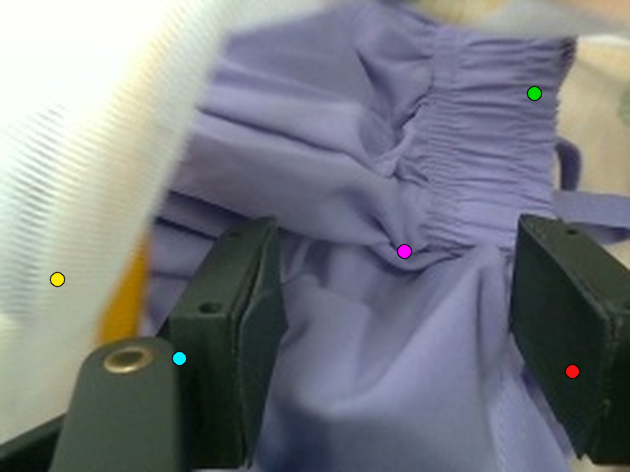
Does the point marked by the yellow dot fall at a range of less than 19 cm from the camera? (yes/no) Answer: Yes.
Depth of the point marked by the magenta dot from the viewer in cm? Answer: 16.9 cm.
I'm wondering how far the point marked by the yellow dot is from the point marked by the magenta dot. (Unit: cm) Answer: 10.1 cm.
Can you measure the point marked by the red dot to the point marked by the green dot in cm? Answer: 11.9 cm.
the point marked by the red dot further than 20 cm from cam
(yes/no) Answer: No.
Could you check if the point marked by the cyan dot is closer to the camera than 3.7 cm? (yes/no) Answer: No.
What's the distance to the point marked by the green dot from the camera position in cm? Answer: 17.1 cm.
